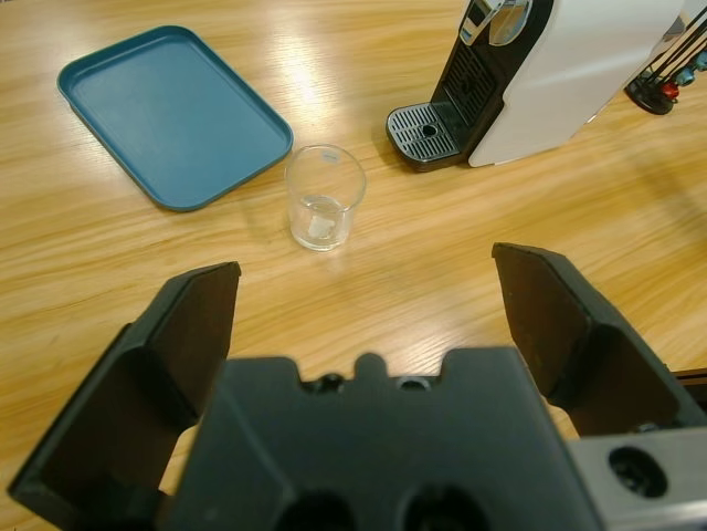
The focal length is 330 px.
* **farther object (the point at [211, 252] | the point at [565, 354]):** the point at [211, 252]
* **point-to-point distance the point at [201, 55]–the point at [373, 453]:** 0.517m
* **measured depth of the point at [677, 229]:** 0.475m
